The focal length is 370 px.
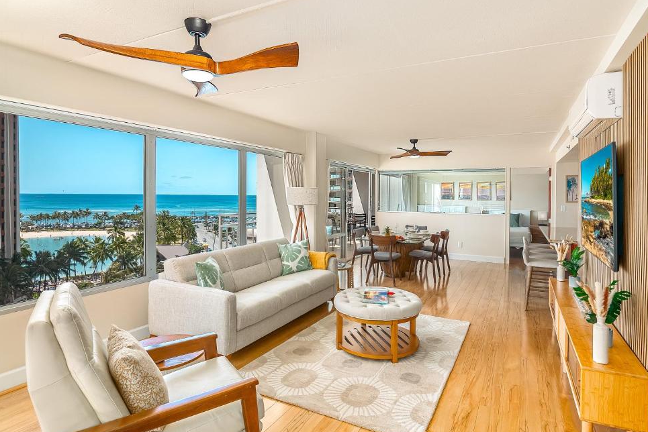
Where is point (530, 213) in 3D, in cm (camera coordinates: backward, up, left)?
(-849, 5, -482)

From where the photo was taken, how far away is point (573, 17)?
2061mm

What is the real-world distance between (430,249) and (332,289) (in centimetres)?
272

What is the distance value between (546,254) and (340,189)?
12.7ft

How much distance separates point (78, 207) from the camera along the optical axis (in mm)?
3343

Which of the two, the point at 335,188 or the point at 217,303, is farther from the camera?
the point at 335,188

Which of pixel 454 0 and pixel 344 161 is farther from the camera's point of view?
pixel 344 161

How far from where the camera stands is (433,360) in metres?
3.11

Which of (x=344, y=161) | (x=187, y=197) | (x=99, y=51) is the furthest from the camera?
(x=344, y=161)

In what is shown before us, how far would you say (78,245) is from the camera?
3.34 metres

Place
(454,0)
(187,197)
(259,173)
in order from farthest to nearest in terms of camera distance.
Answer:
1. (259,173)
2. (187,197)
3. (454,0)

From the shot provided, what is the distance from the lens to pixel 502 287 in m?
5.58

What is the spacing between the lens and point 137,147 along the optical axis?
3738 mm

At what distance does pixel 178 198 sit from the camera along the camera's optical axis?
421 cm

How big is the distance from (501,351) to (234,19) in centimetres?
338

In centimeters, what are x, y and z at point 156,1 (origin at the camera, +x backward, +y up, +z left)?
(-194, 112, 88)

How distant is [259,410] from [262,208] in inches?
160

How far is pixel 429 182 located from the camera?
8.54m

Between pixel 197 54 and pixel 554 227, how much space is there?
7393mm

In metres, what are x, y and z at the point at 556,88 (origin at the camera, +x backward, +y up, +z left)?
(-3.35, 1.18, -2.15)

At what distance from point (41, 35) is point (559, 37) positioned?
333 centimetres

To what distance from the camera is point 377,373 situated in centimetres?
290
